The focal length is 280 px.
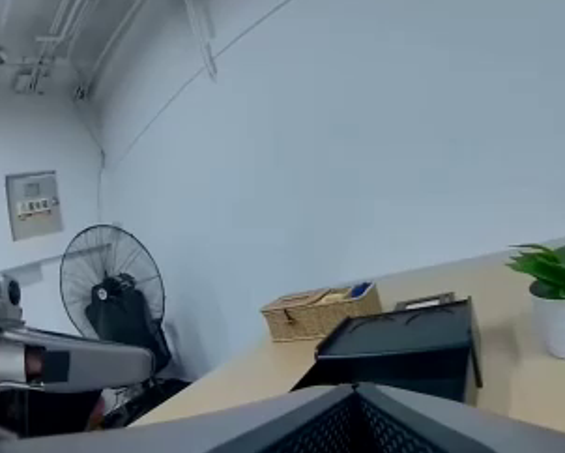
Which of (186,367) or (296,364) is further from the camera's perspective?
(186,367)

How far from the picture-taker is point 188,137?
5.763 ft

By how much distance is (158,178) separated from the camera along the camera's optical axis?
2.029m

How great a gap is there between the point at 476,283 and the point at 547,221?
41.3cm

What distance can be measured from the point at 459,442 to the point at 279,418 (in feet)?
0.164

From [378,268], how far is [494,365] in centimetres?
81.8

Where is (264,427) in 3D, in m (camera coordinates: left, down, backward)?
(0.007, 0.054, -0.068)

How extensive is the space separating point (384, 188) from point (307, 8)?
908mm

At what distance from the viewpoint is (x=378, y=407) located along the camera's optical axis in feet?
0.244

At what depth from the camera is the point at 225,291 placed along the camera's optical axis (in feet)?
5.704

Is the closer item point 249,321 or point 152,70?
point 249,321

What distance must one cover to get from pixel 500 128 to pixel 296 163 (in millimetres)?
845

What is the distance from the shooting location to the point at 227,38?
1474 mm

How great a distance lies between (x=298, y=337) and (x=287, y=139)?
91.0cm

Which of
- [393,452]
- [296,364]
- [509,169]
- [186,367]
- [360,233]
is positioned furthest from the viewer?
[186,367]

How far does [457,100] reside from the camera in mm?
826

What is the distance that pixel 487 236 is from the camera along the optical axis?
0.816 metres

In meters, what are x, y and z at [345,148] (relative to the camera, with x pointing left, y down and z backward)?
(-0.245, -0.321, -1.123)

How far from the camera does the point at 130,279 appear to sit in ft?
5.942

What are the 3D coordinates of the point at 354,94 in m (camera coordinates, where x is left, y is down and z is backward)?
(-0.267, -0.536, -1.066)

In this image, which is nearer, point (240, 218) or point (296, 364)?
point (296, 364)

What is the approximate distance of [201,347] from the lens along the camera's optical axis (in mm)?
2047

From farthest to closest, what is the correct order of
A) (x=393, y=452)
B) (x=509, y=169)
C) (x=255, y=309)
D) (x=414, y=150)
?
(x=255, y=309), (x=414, y=150), (x=509, y=169), (x=393, y=452)
